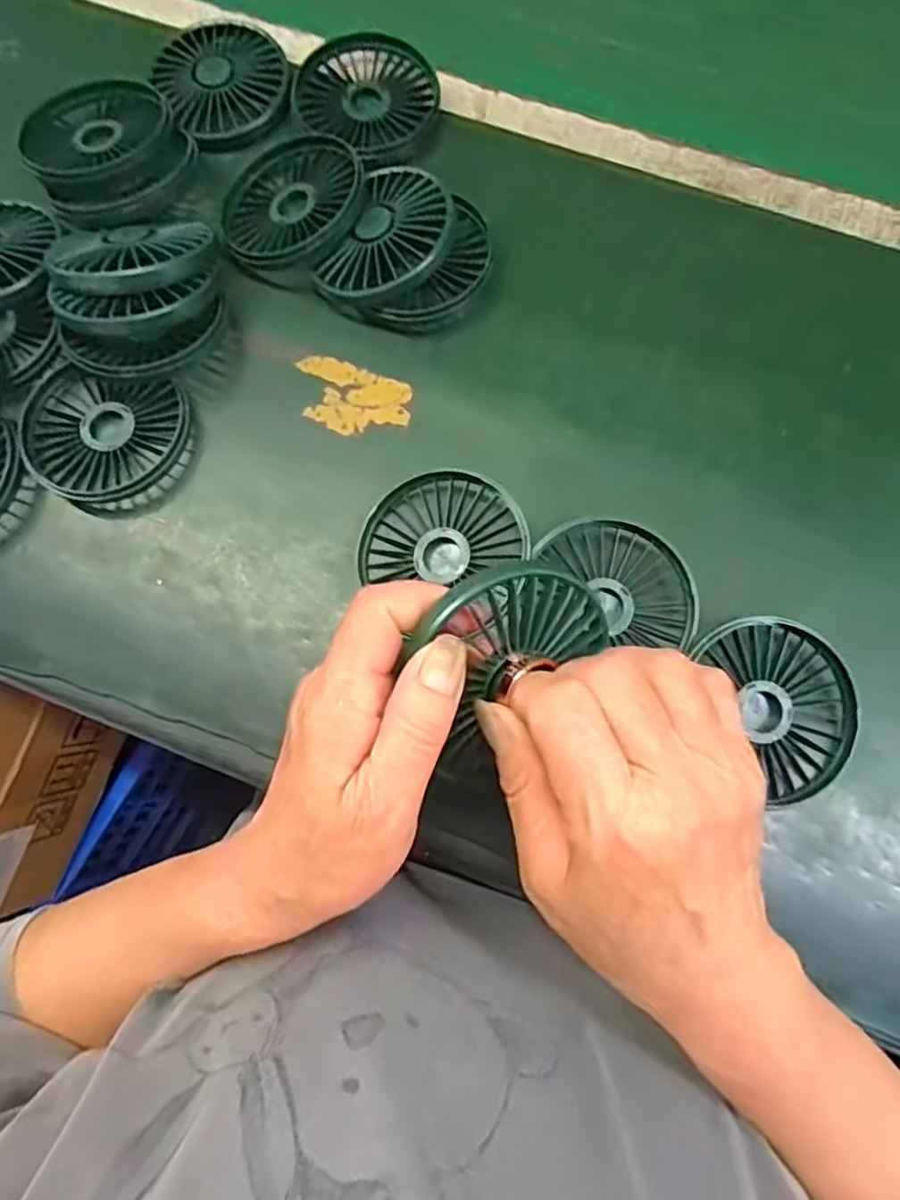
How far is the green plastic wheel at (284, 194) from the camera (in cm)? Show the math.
Edge pixels: (224, 201), (358, 201)
Actual size ~ 7.7 cm
Size in pixels = 358 - 224 = 134 px
Focal length ~ 660 px
Depth = focal length * actual size / size in pixels = 660 * 7.7 / 134 = 37.9 cm
